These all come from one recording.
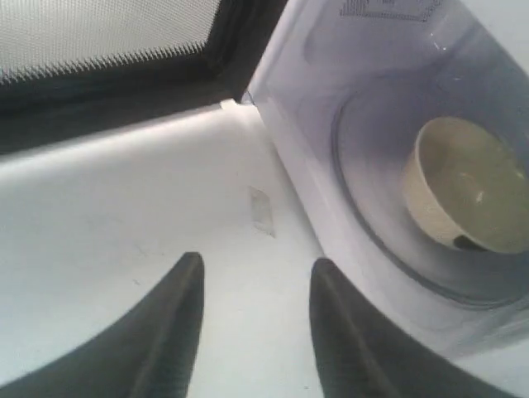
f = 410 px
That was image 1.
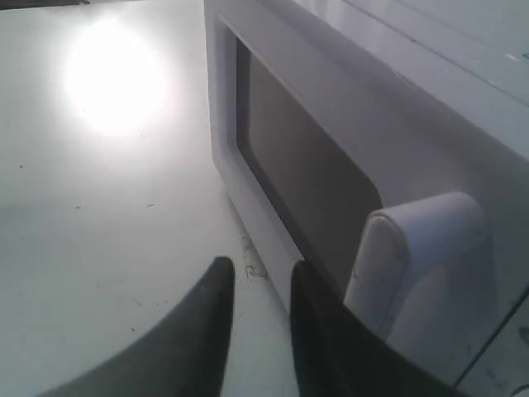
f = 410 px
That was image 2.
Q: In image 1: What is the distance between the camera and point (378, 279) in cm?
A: 28.6 cm.
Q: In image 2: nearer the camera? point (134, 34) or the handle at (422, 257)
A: The handle at (422, 257).
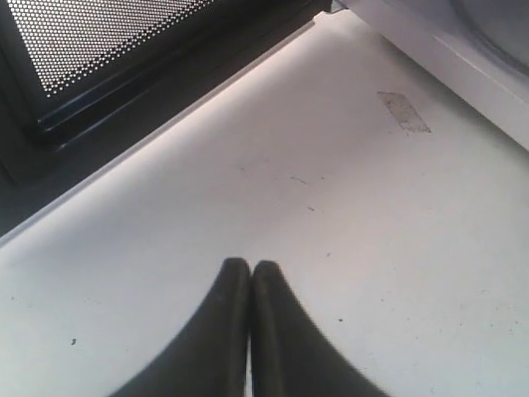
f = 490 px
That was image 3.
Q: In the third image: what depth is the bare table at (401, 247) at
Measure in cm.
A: 33.4 cm.
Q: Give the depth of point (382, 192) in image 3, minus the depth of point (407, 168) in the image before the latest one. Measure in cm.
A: 19.4 cm.
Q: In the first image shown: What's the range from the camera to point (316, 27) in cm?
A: 34.2 cm.
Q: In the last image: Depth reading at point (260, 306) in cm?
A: 10.6 cm.
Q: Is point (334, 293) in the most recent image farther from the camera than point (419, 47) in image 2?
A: Yes.
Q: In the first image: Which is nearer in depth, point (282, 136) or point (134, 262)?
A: Point (134, 262).
